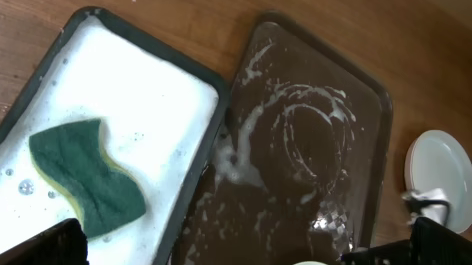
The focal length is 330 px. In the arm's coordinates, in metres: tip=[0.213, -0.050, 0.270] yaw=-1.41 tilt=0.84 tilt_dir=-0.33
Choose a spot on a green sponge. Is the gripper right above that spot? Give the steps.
Green sponge: pixel (75, 166)
Where the gripper would land: (126, 213)
Gap right in the picture: about -0.049 m
Gap up in the picture: about 0.042 m
Picture right, in the arm's axes = (cos(yaw), sin(yaw)) = (cos(-1.41), sin(-1.41)) = (0.160, -0.987)
Picture up, in the arm's axes = (-sin(yaw), cos(yaw)) = (0.987, 0.160)
Move = gap right * picture right + gap up * picture up = -0.049 * (0.160, -0.987) + 0.042 * (0.987, 0.160) = (0.034, 0.055) m
Goal = tip + move = (0.213, -0.050) + (0.034, 0.055) = (0.247, 0.005) m
Length of the move = sqrt(0.034^2 + 0.055^2) = 0.065 m
Lined up (within 0.02 m)? 0.065 >= 0.02, so no
